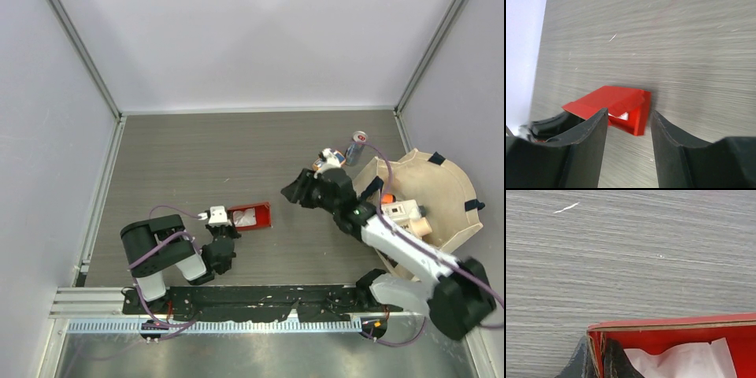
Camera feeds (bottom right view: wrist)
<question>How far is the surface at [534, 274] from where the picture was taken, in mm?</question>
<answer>227 millimetres</answer>
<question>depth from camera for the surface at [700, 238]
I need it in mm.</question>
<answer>291 millimetres</answer>
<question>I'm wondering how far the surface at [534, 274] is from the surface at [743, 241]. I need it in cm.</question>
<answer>18.0 centimetres</answer>
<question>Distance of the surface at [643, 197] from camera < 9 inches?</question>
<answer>no</answer>
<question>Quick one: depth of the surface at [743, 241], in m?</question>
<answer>0.301 metres</answer>
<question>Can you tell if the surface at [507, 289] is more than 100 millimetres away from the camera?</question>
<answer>yes</answer>
